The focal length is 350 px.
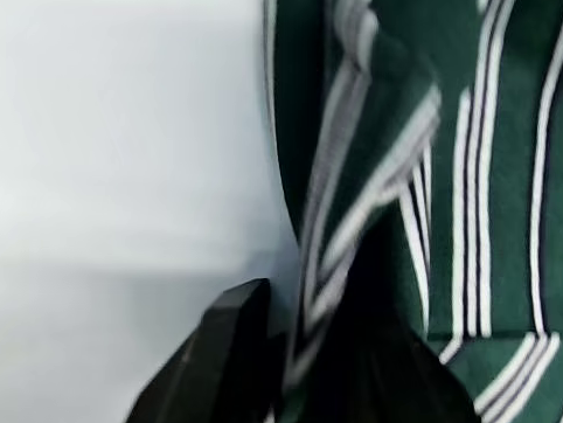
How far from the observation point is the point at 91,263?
0.287 feet

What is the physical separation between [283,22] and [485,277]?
3.20 inches

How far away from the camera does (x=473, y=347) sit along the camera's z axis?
0.302 feet

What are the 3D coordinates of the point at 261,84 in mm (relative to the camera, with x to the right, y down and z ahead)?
(-4, -28, 84)

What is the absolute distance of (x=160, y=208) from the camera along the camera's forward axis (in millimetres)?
87

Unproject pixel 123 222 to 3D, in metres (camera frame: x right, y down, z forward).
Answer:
(-0.037, 0.003, 0.087)

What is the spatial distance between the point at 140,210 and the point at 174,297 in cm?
2.2

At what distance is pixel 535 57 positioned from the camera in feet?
0.297

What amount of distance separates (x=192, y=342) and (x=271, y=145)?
0.046 meters

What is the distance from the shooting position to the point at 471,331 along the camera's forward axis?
0.091m

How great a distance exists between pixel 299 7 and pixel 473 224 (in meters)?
0.068

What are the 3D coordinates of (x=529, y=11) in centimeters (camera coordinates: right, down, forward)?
(6.3, -5.1, 8.8)

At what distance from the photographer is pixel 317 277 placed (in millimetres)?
72

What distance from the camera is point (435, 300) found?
8.9cm

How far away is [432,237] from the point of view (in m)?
0.088

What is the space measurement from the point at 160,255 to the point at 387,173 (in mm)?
56

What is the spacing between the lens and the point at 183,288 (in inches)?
3.46

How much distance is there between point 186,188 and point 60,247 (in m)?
0.031
